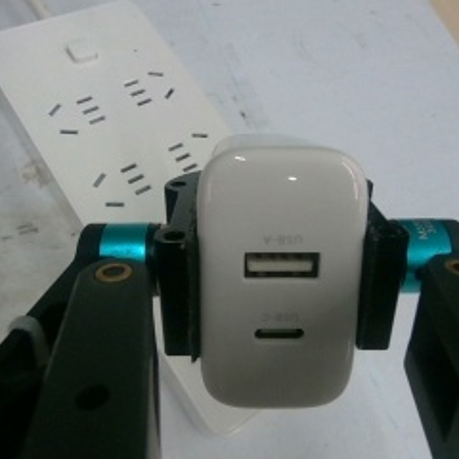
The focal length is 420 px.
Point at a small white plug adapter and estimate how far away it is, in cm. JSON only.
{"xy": [284, 196], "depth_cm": 7.6}
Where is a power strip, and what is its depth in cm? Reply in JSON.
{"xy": [123, 123], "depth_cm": 19.8}
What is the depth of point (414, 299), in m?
0.232
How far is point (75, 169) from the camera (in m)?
0.183
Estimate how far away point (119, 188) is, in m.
0.184
